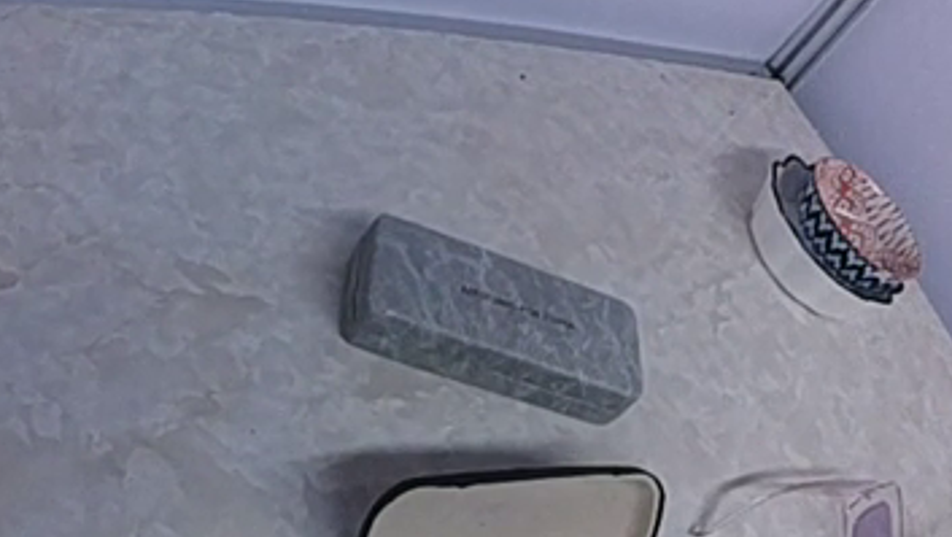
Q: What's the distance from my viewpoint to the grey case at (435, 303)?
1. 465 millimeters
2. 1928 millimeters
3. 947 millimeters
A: 1
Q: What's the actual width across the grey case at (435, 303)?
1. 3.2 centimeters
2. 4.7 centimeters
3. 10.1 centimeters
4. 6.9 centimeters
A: 4
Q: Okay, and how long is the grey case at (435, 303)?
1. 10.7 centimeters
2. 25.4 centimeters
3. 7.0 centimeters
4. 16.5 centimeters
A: 4
